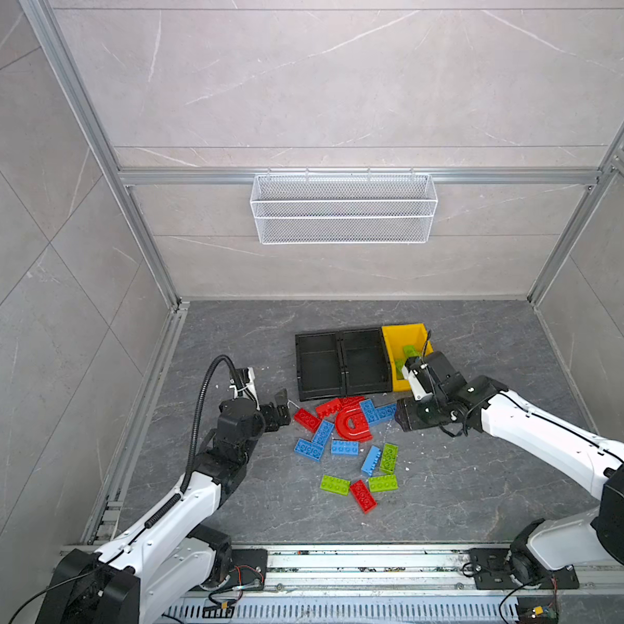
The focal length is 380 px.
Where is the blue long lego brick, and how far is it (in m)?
(322, 434), 0.919 m
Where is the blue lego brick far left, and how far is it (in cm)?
(307, 448), 89.8 cm
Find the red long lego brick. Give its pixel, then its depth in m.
(332, 408), 0.959 m
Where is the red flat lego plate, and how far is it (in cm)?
(312, 423), 93.5 cm
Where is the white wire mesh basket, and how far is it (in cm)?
(284, 213), 90.3 cm
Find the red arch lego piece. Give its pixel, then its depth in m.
(352, 424), 0.946 m
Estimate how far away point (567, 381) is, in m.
1.094
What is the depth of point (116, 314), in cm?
96.6
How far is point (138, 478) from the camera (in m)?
0.873
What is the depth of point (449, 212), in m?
1.030
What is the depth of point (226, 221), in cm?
105.1
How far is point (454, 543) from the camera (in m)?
0.785
